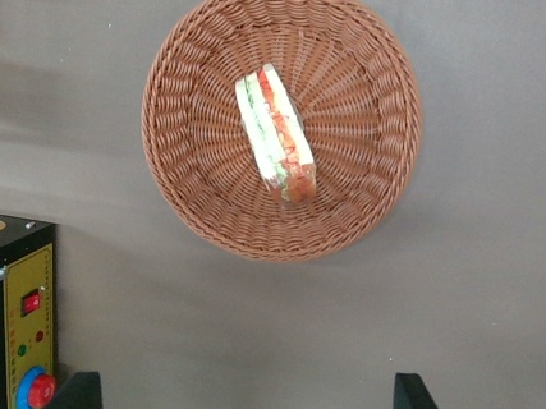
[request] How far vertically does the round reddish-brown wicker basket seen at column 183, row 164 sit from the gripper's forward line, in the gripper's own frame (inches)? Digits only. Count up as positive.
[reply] 2.0
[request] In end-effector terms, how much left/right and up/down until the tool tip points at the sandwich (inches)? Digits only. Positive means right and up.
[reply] 0.1, 3.2
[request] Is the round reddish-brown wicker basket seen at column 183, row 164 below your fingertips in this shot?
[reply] no
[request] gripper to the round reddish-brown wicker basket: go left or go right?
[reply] left
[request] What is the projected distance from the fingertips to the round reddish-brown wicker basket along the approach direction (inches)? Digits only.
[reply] 16.3
